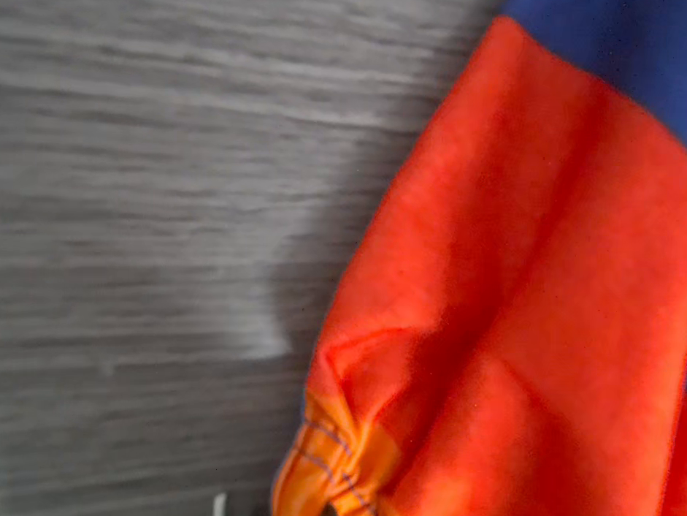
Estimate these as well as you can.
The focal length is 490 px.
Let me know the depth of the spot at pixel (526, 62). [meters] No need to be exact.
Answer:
approx. 0.08 meters
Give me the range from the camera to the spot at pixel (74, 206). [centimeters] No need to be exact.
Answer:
approx. 7 centimeters
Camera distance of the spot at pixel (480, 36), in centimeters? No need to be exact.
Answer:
approx. 8 centimeters
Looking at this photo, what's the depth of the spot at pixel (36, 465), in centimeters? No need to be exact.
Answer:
approx. 8 centimeters
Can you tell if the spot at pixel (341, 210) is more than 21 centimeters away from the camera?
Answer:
no
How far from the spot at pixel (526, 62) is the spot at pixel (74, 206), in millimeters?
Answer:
approx. 75 millimeters
